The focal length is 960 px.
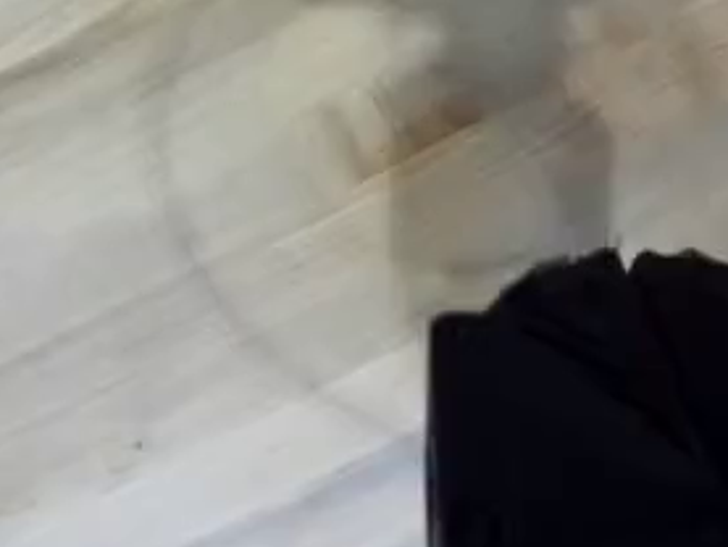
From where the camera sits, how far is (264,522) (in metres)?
0.549

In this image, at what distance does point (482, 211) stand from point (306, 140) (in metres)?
0.101

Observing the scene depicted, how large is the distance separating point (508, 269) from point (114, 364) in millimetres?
221

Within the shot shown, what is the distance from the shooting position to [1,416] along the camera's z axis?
0.543m

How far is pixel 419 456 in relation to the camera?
537 millimetres

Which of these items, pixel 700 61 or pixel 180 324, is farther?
pixel 180 324

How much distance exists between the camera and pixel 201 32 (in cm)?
49.6

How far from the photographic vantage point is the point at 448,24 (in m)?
0.489

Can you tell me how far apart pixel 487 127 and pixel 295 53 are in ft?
0.354

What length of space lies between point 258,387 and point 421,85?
187mm

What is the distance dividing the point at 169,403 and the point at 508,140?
234 mm

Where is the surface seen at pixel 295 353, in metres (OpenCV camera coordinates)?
(-0.037, 0.043, 0.529)

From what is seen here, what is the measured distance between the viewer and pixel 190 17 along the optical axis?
1.621 feet

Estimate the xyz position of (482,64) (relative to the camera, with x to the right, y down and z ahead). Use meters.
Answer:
(0.062, -0.110, 0.493)

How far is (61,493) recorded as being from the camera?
0.551m

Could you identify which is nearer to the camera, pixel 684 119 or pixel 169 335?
pixel 684 119

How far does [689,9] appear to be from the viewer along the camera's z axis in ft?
1.584

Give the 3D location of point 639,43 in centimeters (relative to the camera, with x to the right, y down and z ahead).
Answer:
(14.5, -12.0, 48.7)

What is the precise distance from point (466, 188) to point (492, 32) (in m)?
0.083

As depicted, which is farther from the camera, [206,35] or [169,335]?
[169,335]

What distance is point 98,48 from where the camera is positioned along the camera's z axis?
1.638 feet
